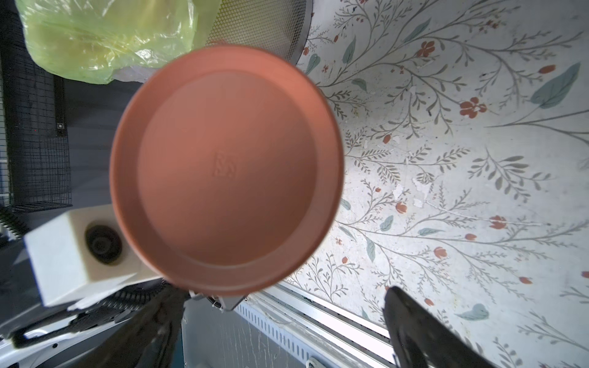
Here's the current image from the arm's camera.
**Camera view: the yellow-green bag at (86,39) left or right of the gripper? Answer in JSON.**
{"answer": "left"}

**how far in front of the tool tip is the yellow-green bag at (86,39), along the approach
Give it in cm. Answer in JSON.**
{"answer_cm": 15}

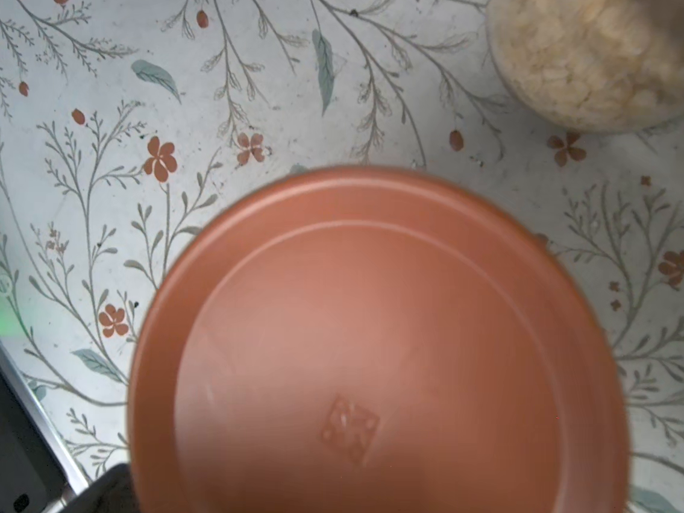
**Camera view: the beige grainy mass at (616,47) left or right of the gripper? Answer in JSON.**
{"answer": "right"}

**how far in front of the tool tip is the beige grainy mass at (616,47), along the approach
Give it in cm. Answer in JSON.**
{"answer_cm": 6}

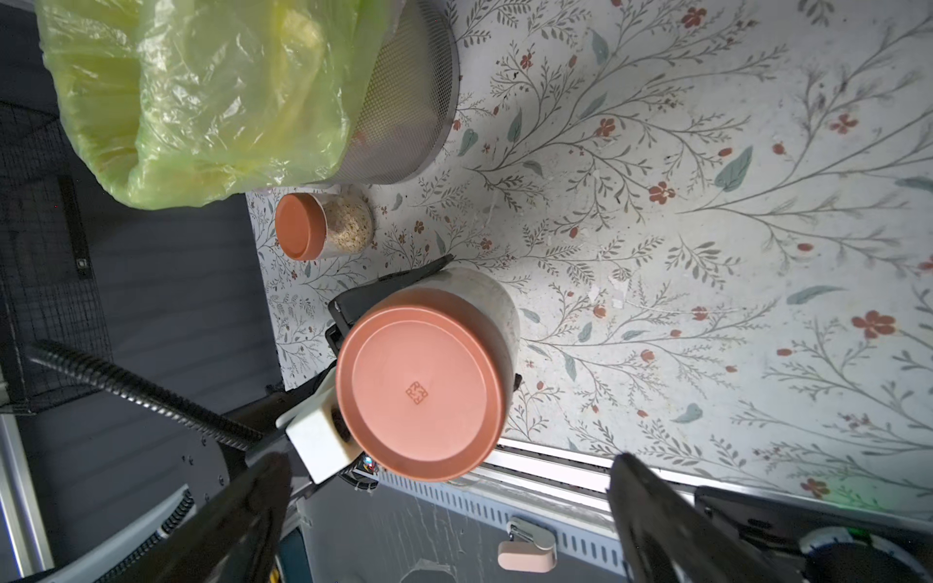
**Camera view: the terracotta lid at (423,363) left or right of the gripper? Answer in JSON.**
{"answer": "left"}

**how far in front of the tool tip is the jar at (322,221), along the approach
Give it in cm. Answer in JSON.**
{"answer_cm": 35}

